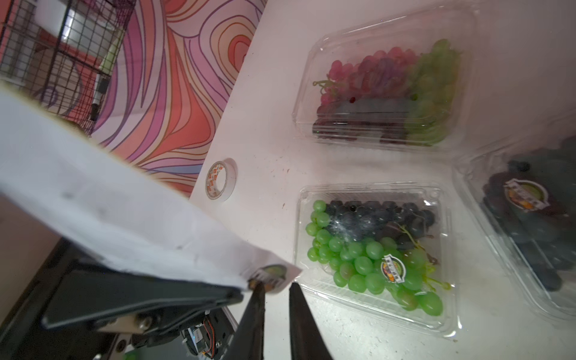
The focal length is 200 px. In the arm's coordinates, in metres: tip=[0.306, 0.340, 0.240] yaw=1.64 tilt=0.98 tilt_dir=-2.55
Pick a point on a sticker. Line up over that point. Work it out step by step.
Sticker: at (393, 265)
Where the gripper would land: (369, 274)
Gap right in the picture ≈ 0.026 m
Gap up in the picture ≈ 0.009 m
Picture right, in the arm's axes = (cos(yaw), sin(yaw)) = (cos(1.64), sin(1.64)) = (-0.069, 0.998)
Picture up, in the arm's axes = (-sin(yaw), cos(yaw)) = (-0.998, -0.069)
Move = gap right × picture right + gap up × picture up = 0.026 × (-0.069, 0.998) + 0.009 × (-0.998, -0.069) = (-0.011, 0.025) m
Goal = tip + move = (0.306, 0.340) + (-0.011, 0.025) = (0.295, 0.365) m
Distance to move = √((-0.011)² + 0.025²) = 0.027 m
Lined up before the move (within 0.02 m)? 0.027 ≥ 0.02, so no
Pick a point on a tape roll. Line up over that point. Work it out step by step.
Tape roll: at (220, 178)
Where the gripper would land: (369, 274)
Gap right in the picture ≈ -0.339 m
Gap up in the picture ≈ 0.188 m
Picture right, in the arm's axes = (cos(yaw), sin(yaw)) = (cos(1.64), sin(1.64)) = (-0.069, 0.998)
Picture up, in the arm's axes = (-sin(yaw), cos(yaw)) = (-0.998, -0.069)
Move = gap right × picture right + gap up × picture up = -0.339 × (-0.069, 0.998) + 0.188 × (-0.998, -0.069) = (-0.164, -0.351) m
Goal = tip + move = (0.306, 0.340) + (-0.164, -0.351) = (0.142, -0.011) m
Distance to move = √((-0.164)² + (-0.351)²) = 0.387 m
Lined up before the move (within 0.02 m)? 0.387 ≥ 0.02, so no
